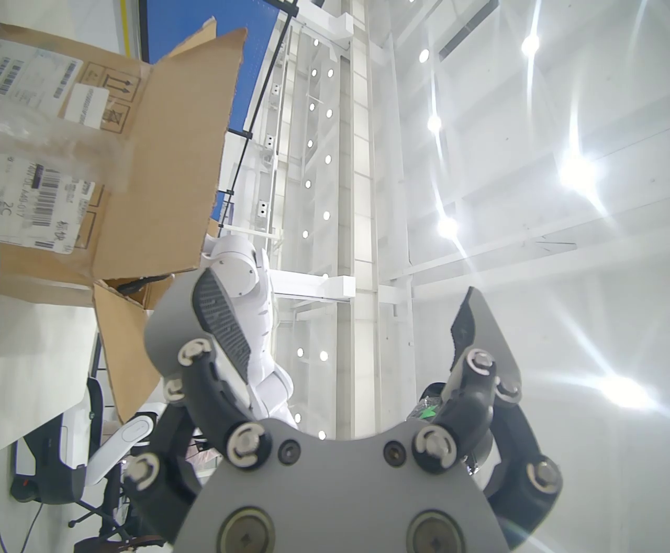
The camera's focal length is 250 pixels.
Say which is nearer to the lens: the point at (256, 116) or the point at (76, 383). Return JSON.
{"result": "point at (76, 383)"}
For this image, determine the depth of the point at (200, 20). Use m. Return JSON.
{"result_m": 1.77}
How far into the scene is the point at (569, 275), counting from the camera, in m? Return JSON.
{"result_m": 2.69}
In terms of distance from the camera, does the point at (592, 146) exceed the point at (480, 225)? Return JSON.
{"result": false}
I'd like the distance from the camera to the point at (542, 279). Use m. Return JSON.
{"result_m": 2.90}
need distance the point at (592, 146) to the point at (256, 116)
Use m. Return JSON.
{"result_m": 3.70}
